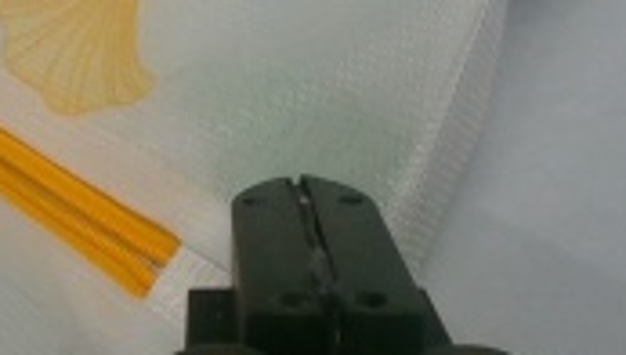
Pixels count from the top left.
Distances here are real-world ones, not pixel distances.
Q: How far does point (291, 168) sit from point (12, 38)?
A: Roughly 6.1 centimetres in a straight line.
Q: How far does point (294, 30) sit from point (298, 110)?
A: Roughly 1.4 centimetres in a straight line.
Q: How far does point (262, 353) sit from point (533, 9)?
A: Roughly 7.5 centimetres in a straight line.
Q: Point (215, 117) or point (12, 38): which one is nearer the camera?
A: Point (215, 117) is closest.
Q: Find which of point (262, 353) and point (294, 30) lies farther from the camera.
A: My answer is point (294, 30).
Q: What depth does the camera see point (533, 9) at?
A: Its depth is about 12.2 centimetres.
